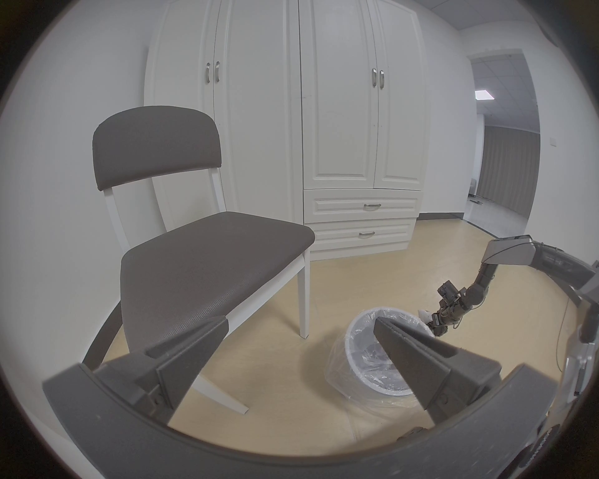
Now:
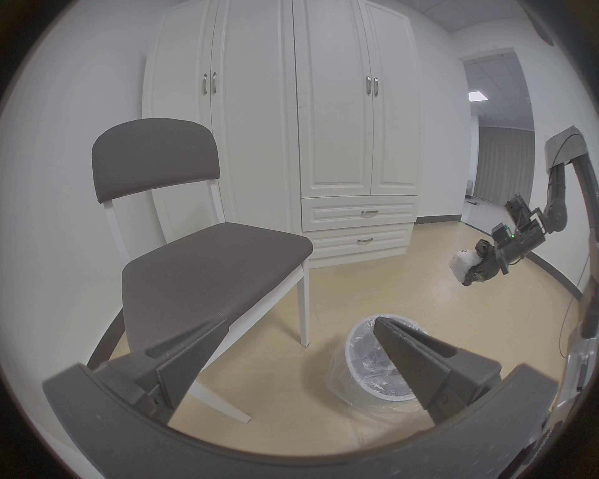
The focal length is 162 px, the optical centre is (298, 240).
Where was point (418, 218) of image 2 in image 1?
[421, 214]
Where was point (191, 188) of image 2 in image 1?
[192, 177]
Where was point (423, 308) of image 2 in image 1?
[423, 304]
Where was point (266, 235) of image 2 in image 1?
[267, 224]
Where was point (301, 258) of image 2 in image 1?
[303, 247]
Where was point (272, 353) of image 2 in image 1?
[271, 344]
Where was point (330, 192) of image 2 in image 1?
[333, 184]
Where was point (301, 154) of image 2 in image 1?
[304, 144]
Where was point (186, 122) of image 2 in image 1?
[188, 110]
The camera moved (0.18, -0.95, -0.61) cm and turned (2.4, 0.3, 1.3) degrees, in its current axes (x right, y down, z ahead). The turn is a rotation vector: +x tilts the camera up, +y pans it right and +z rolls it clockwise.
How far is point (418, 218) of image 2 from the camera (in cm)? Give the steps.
In image 1: (421, 214)
Lens distortion: too large to triangulate
Depth by eye ≈ 163.3 cm
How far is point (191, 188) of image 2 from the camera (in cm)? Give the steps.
In image 1: (192, 177)
Lens distortion: too large to triangulate
Depth by eye ≈ 69.1 cm
